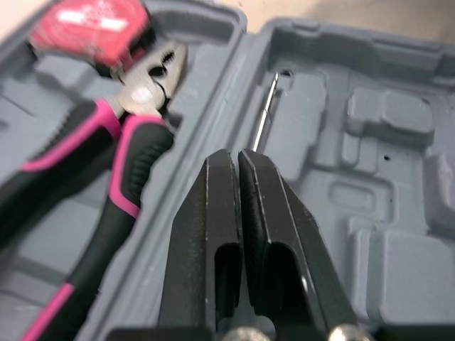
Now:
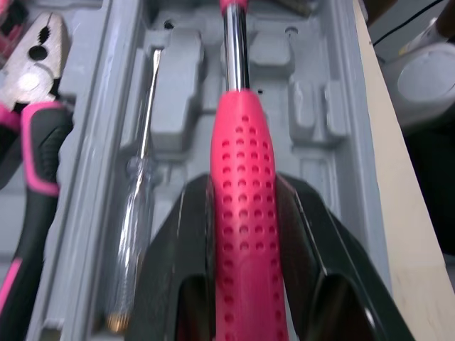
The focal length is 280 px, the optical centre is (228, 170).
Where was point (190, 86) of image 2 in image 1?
[310, 133]
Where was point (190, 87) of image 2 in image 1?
[310, 134]
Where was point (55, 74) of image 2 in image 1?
[168, 94]
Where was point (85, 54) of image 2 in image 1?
[204, 80]
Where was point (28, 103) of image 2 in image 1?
[135, 114]
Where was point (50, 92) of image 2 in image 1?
[159, 110]
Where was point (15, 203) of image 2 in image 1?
[84, 215]
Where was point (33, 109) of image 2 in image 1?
[138, 120]
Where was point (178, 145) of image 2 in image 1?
hidden
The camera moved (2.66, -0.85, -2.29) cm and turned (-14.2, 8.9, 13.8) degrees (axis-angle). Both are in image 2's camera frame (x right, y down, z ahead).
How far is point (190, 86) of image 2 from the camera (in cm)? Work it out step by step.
Same point in image 1: (310, 133)
Lens distortion: small
Without the rotation = (310, 133) rotated by (14.2, -8.9, -13.8) degrees = (249, 47)
Parallax in x = 249 - 190 = 59 px
Pixels from centre = 249 - 228 = 21 px
Depth = (focal length × move right - pixels from centre × move ahead) / parallax = (280 × 2.66 - 21 × (-2.29)) / 59 = (744.8 - (-48.09)) / 59 = 792.89 / 59 = 13.4 cm
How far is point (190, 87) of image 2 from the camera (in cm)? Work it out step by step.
Same point in image 1: (310, 134)
Lens distortion: small
Without the rotation = (310, 134) rotated by (14.2, -8.9, -13.8) degrees = (249, 48)
Parallax in x = 249 - 190 = 59 px
Pixels from centre = 249 - 228 = 21 px
Depth = (focal length × move right - pixels from centre × move ahead) / parallax = (280 × 2.66 - 21 × (-2.29)) / 59 = (744.8 - (-48.09)) / 59 = 792.89 / 59 = 13.4 cm
